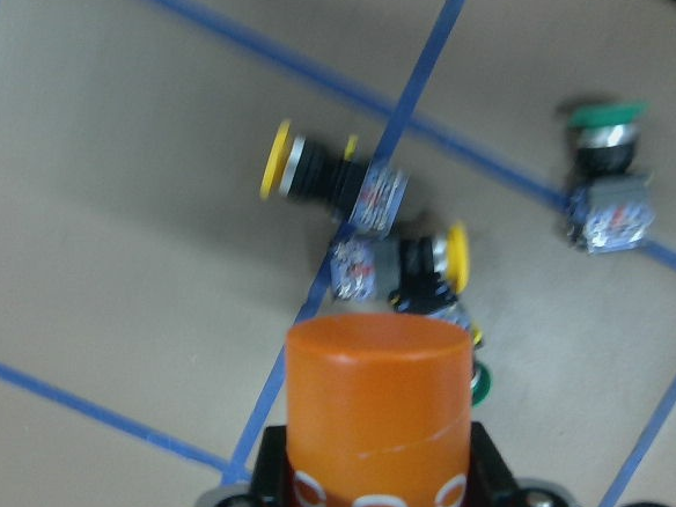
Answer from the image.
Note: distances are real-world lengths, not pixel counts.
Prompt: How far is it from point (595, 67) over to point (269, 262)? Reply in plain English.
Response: Just about 22.2 cm.

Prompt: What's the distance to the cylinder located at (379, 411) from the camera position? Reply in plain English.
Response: Its depth is about 11.8 cm.

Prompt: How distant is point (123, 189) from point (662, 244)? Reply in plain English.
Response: Looks like 34.3 cm.

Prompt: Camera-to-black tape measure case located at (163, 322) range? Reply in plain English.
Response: I can't find the black tape measure case in this picture.

